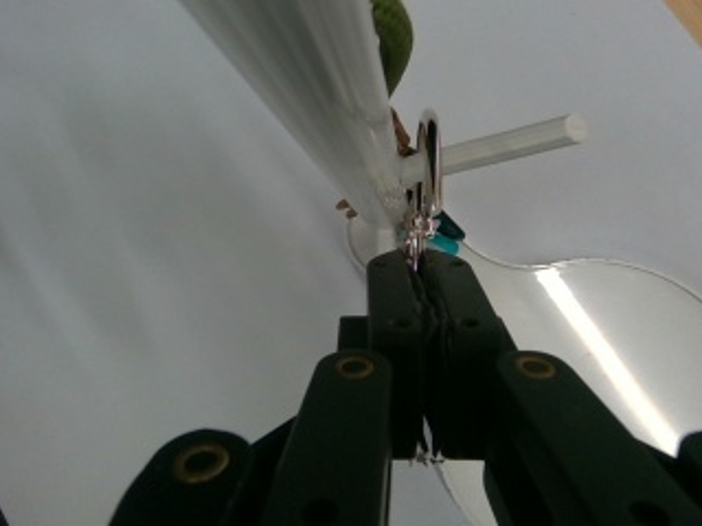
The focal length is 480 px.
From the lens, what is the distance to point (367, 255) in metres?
0.269

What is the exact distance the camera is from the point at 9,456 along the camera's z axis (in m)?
0.313

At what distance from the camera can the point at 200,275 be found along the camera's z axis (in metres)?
0.297

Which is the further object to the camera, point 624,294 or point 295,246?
point 295,246

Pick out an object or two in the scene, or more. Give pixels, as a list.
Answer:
- silver ring [431,165]

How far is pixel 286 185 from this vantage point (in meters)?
0.290

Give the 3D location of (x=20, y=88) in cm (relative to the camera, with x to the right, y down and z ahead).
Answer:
(-21.9, -11.6, 32.6)

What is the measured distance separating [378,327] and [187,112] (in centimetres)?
27.0

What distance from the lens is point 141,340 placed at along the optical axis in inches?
11.84

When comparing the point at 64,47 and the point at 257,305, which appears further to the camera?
the point at 64,47

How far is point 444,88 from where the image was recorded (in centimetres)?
27.7

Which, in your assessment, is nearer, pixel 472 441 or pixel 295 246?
pixel 472 441

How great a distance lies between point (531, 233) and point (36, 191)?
31.4 cm

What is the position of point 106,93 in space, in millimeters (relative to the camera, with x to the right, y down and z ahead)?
(-158, -110, 315)

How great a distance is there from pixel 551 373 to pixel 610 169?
0.760ft

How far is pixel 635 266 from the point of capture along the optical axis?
0.249 m

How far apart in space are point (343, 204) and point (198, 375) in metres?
0.135

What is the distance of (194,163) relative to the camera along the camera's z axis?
0.302m
